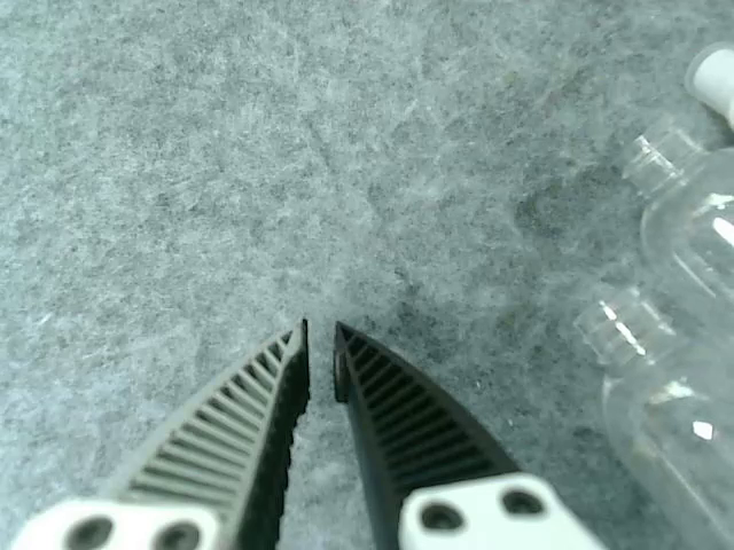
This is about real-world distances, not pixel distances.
Based on this photo, what's the distance between point (258,133) and point (122,295)? Roughly is fine. -> About 0.07 m apart.
Can you tell how far point (389,174) is from the camera? Roughly is fine. -> Around 0.16 m.
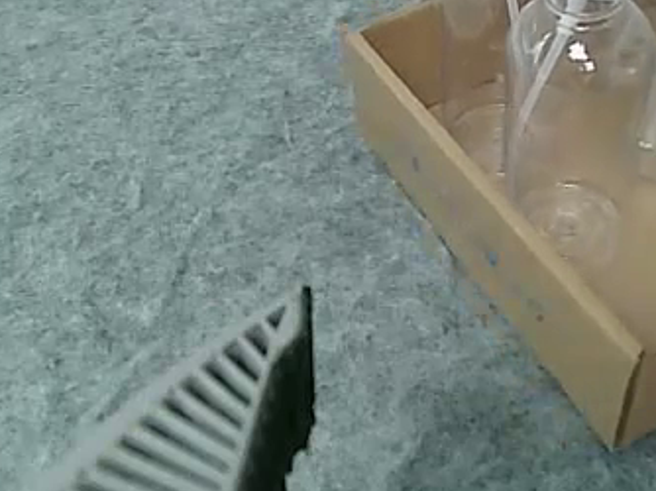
Based on this photo, what's the distance between point (560,313) and point (195,321)? Roughly is fine. -> About 0.14 m apart.
Can you tell how far point (431,152) is from the camera? Roughly is fine. -> Around 0.28 m.
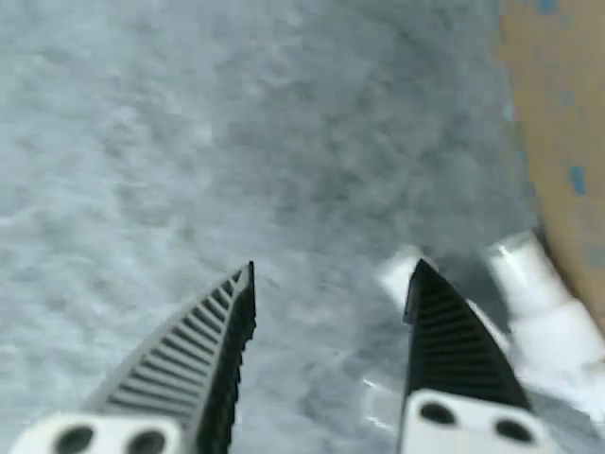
Based on this photo, what's the distance between point (210,337) and point (494,84)? Roughly is fine. -> About 0.11 m apart.
Can you tell how far point (440,303) is from the camera? Roughly is fine. -> Around 0.11 m.
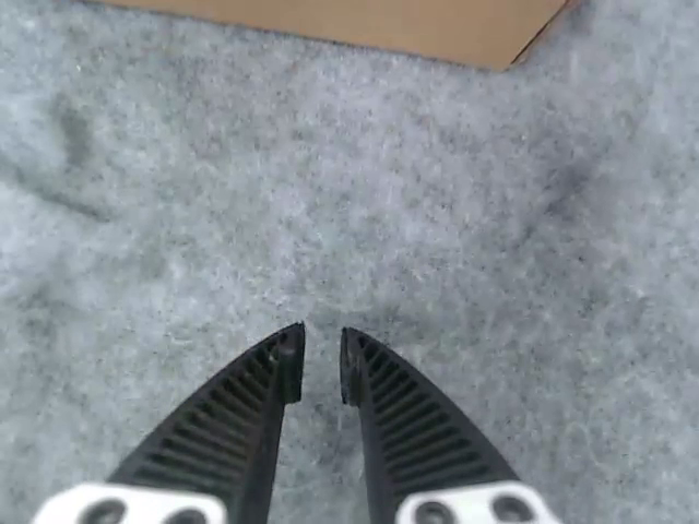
Based on this photo, what's the distance between point (176,189) and point (204,306)? Roughly is fine. -> About 0.04 m apart.
Can you tell how far point (505,340) is from the camera? Roughly is fine. -> Around 0.17 m.
